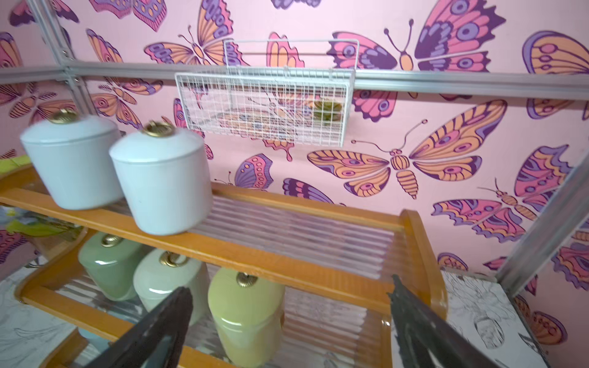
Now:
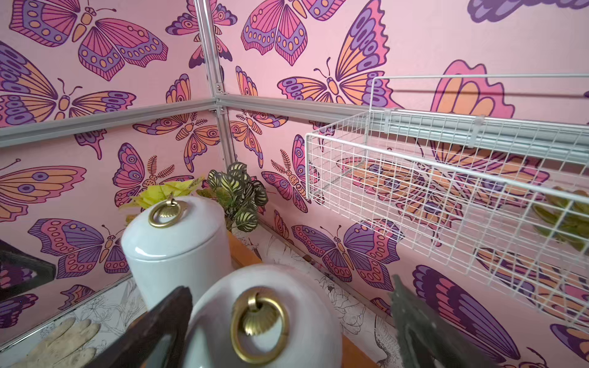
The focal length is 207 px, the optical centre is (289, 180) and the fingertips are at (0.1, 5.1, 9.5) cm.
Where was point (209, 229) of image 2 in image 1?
[103, 127]
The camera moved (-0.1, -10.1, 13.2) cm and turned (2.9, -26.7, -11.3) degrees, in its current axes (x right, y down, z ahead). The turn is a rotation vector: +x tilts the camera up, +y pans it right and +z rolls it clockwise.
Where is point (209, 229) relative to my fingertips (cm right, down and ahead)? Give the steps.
Same point in image 1: (103, 127)
Lens distortion: small, but non-square pixels can throw off triangulation
Depth by eye ≈ 16.0 cm
Right of the camera ≈ -6.2 cm
Down from the camera ≈ 3.5 cm
From the fingertips = (right, down, depth) - fingertips = (-6.2, 3.5, 16.0) - (0.1, 5.1, 9.5) = (-6.3, -1.6, 6.5) cm
Is that point where the fingertips would close? no
